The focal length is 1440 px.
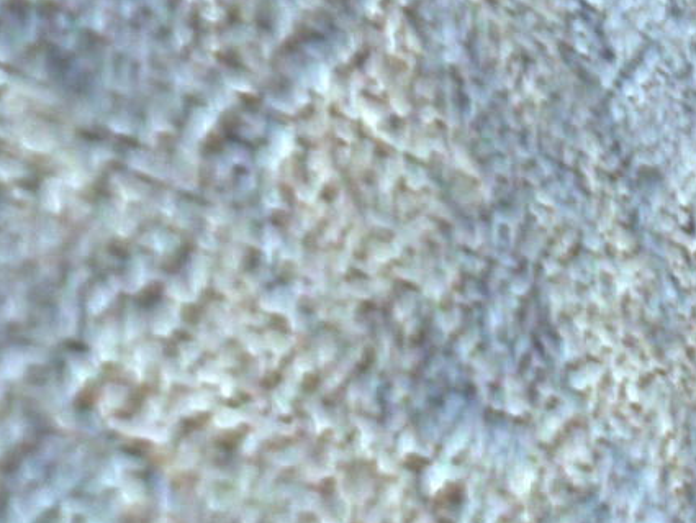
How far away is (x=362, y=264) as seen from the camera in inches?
13.9

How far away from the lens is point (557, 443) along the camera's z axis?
0.39 meters

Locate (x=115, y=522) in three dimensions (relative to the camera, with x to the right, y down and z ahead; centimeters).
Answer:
(-5, 5, 28)

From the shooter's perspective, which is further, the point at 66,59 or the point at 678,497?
the point at 678,497

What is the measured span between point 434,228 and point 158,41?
0.09m

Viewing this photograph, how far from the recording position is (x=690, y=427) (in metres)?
0.43

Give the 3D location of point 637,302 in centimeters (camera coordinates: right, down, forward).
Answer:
(8, 1, 44)

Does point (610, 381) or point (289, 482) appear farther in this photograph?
point (610, 381)

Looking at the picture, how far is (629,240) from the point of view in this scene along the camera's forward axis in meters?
0.44

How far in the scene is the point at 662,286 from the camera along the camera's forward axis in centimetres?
45

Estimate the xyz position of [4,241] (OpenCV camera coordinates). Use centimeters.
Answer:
(-7, 0, 28)

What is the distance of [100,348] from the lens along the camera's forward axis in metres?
0.29

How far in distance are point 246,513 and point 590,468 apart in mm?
126

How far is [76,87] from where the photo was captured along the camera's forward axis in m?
0.31

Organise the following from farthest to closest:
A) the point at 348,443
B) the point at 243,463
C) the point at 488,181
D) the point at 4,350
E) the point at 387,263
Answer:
the point at 488,181
the point at 387,263
the point at 348,443
the point at 243,463
the point at 4,350

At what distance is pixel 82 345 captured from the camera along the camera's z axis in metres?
0.29

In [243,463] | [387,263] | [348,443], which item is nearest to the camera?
[243,463]

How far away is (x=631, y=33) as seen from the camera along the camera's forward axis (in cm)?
48

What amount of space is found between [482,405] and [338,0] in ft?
0.35

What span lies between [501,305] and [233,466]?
4.4 inches

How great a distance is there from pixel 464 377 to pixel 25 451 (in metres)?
0.13

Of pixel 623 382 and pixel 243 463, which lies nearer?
pixel 243 463

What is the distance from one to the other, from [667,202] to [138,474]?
0.23 meters
